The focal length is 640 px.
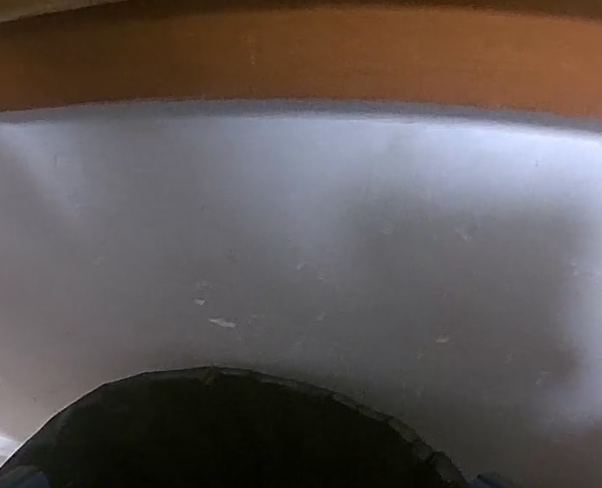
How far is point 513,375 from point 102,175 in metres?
0.20

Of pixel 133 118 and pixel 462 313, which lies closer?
pixel 133 118

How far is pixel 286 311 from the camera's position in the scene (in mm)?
285

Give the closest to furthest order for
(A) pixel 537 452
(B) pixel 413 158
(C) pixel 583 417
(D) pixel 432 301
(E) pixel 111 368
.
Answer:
(B) pixel 413 158
(D) pixel 432 301
(C) pixel 583 417
(A) pixel 537 452
(E) pixel 111 368

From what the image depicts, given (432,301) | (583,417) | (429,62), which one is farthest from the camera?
(583,417)

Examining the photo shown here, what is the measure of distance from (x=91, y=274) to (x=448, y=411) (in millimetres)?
189

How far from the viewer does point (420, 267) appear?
244 millimetres

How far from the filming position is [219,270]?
0.27 metres

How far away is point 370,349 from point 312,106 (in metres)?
0.13

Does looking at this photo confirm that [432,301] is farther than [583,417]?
No

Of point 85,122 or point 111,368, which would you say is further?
point 111,368

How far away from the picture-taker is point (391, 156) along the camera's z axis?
0.21 meters

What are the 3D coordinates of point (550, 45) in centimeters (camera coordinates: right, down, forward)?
(5.9, -4.8, 14.3)

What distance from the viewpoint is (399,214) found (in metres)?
0.23

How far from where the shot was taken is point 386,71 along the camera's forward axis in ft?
0.54

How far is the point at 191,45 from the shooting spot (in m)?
0.17

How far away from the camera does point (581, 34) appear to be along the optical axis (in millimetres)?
138

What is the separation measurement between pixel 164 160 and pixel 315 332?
0.11 m

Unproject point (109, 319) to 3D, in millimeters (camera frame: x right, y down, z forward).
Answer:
(-99, 38, 325)

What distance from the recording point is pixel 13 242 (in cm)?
28.9

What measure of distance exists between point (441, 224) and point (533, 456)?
18.3 cm

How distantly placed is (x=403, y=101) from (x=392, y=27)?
0.03 m

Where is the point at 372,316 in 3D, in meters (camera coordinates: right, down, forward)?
(0.030, 0.031, 0.274)
